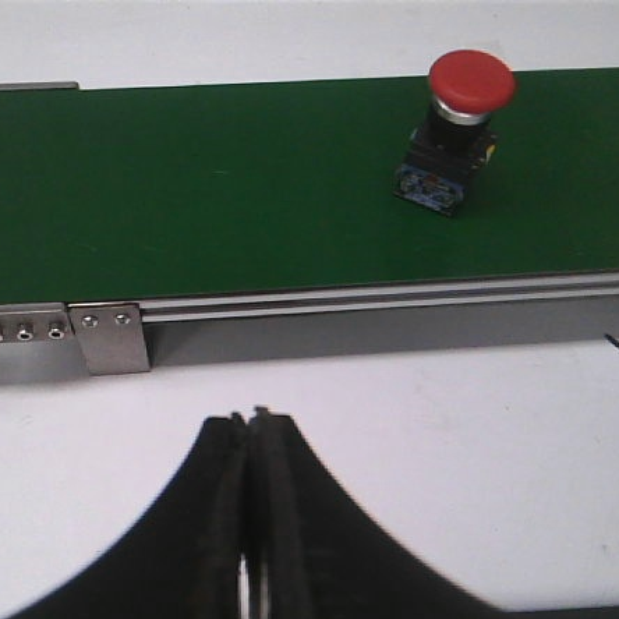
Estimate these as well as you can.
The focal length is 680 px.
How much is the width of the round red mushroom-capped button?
4 cm.
